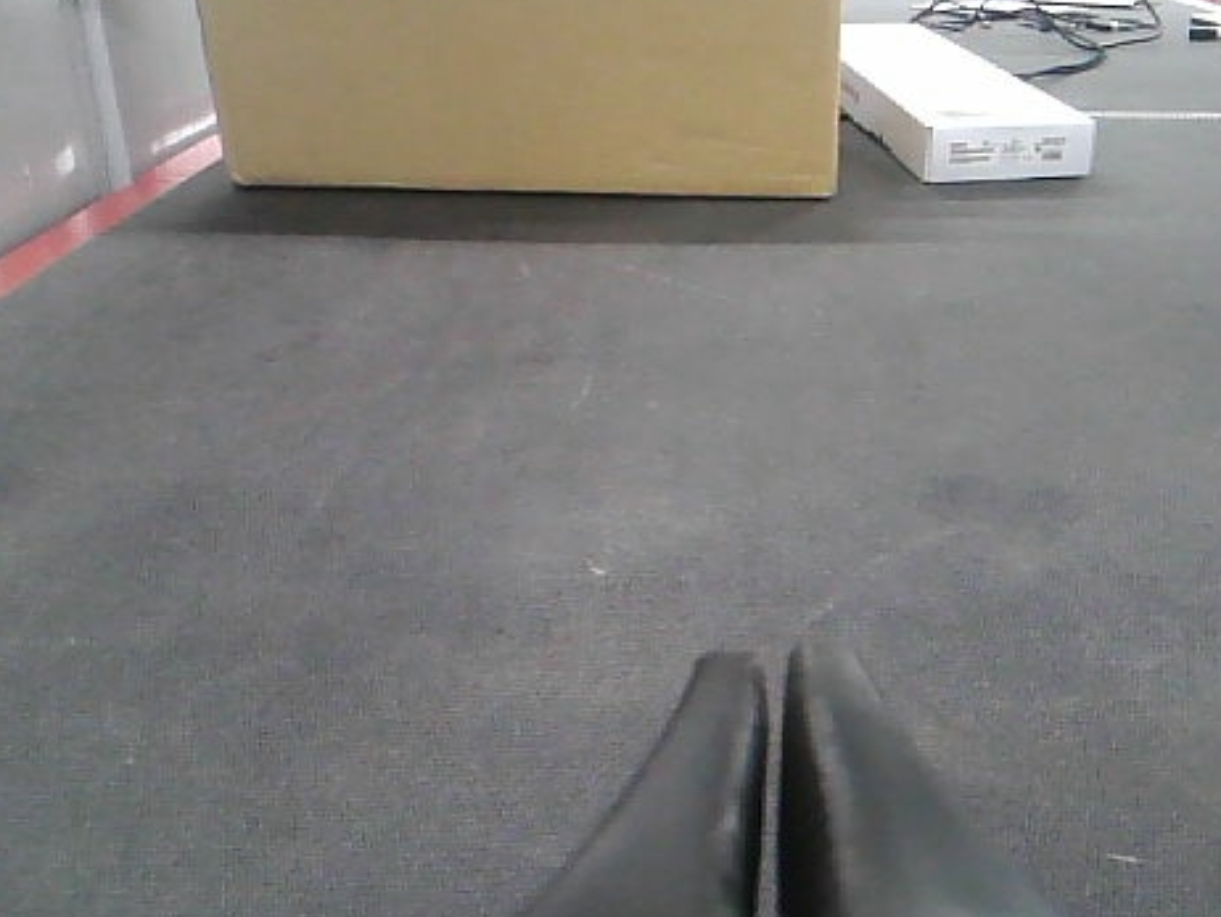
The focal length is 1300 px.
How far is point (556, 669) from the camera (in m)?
0.424
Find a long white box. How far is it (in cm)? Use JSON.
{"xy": [968, 104], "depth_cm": 109.2}
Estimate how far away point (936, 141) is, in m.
1.019
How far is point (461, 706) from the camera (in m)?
0.405
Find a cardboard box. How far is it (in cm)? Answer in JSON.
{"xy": [508, 14], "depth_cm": 91.9}
